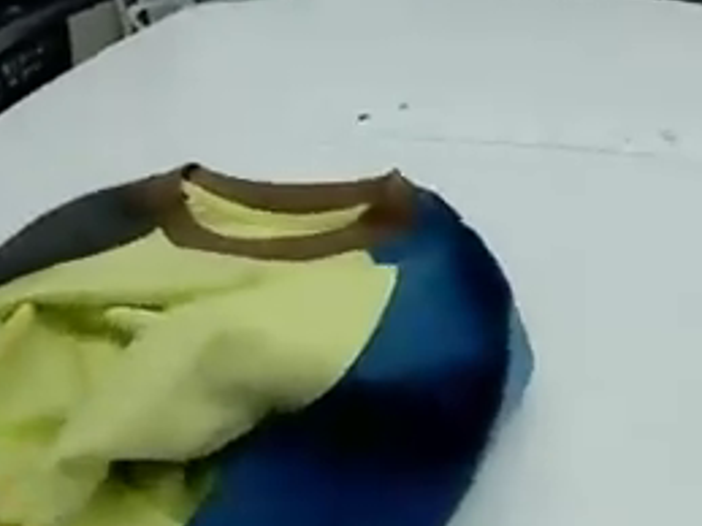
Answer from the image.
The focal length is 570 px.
please estimate depth for the spot at x=210, y=196
In centimetres, please. No need to be exact. Leave out the unit.
32
Which one is less deep in the scene, the spot at x=481, y=55 or the spot at x=58, y=25?
spot at x=481, y=55
How far is the spot at x=605, y=66 from me, looking through this camera (centimetres)? No need to be exact. Leave out the unit.
49
